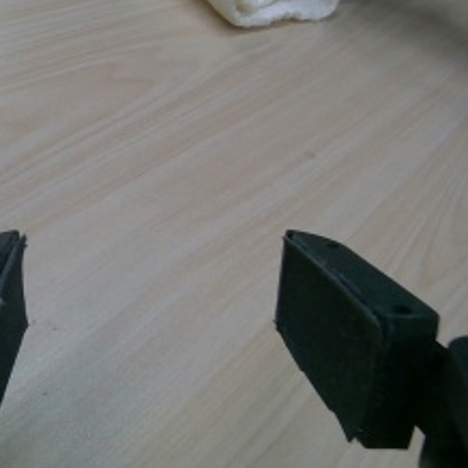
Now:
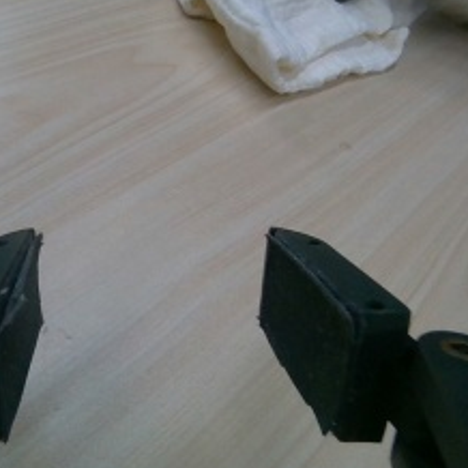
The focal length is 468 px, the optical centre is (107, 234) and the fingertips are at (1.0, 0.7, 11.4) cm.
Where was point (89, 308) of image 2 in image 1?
[74, 303]
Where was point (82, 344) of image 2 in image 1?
[69, 338]
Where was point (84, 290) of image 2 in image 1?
[70, 287]
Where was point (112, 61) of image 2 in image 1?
[93, 76]
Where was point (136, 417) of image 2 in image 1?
[127, 417]
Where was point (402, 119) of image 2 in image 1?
[361, 131]
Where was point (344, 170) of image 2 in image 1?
[309, 177]
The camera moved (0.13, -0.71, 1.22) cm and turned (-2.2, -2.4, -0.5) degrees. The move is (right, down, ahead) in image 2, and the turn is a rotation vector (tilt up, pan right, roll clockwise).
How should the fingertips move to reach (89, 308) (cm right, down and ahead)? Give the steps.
In image 1: (74, 303)
Lens distortion: small
With the camera's turn undone = (74, 303) rotated by (2.2, 2.4, 0.5) degrees = (93, 284)
Disparity in y = 284 - 308 = -24 px
Pixels from centre = 284 - 234 = 50 px
Depth = (focal length * move down - pixels from centre * move ahead) / disparity = (468 * (-0.71) - 50 * 1.22) / (-24) = (-332.28 - 61) / (-24) = -393.28 / (-24) = 16.4 cm
Right of the camera = (x - centre x) * depth / focal length = (89 - 107) * 16.4 / 468 = -0.6 cm
Down from the camera = (y - centre y) * depth / focal length = (308 - 234) * 16.4 / 468 = 2.6 cm
Offset = (right, down, depth) - fingertips = (-0.6, 2.6, 16.4) - (1.0, 0.7, 11.4) = (-1.6, 1.9, 5.0) cm
Between the fingers? no
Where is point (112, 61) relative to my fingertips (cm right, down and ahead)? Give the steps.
In image 1: (93, 76)
Lens distortion: small
With the camera's turn undone = (93, 76) rotated by (2.2, 2.4, 0.5) degrees = (114, 56)
Disparity in y = 56 - 61 = -5 px, too small to triangulate
Depth by eye ~ 23.5 cm
Right of the camera = (x - centre x) * depth / focal length = (112 - 107) * 23.5 / 468 = 0.3 cm
Down from the camera = (y - centre y) * depth / focal length = (61 - 234) * 23.5 / 468 = -8.7 cm
Offset = (right, down, depth) - fingertips = (0.3, -8.7, 23.5) - (1.0, 0.7, 11.4) = (-0.7, -9.4, 12.1) cm
Between the fingers? no
